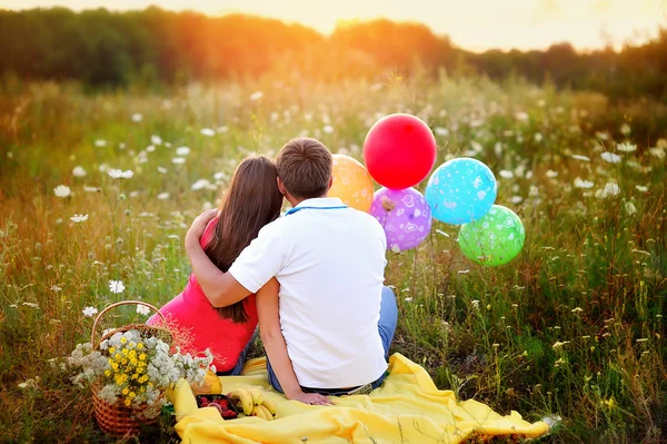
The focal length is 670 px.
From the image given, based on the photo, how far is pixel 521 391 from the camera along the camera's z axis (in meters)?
3.54

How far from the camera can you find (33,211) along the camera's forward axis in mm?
5211

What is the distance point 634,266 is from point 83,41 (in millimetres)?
15678

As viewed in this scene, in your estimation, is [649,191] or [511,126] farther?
[511,126]

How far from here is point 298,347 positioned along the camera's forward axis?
3.14 meters

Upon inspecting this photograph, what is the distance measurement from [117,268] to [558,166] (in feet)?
15.1

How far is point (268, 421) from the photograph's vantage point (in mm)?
2984

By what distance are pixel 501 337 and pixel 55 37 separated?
15595mm

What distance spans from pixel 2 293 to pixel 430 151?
2.55 m

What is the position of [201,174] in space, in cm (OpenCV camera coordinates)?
(-142, -52, 722)

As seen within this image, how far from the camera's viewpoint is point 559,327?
360cm

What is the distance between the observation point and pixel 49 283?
4.01 meters

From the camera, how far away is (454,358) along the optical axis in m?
3.85

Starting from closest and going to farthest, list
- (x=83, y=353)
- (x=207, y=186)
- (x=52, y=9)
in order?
(x=83, y=353)
(x=207, y=186)
(x=52, y=9)

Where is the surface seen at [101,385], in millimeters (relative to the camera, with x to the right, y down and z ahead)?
(-1000, 705, 2885)

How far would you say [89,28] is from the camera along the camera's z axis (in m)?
16.9

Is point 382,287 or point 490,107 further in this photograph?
point 490,107

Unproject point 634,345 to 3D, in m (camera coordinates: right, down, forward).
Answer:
(1.68, 0.69, 3.73)

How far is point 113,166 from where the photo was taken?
727cm

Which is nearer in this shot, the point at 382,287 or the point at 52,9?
the point at 382,287

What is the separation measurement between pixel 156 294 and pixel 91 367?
5.38 feet

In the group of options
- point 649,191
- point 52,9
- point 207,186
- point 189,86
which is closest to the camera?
point 649,191

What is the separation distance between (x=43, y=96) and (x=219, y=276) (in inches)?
315
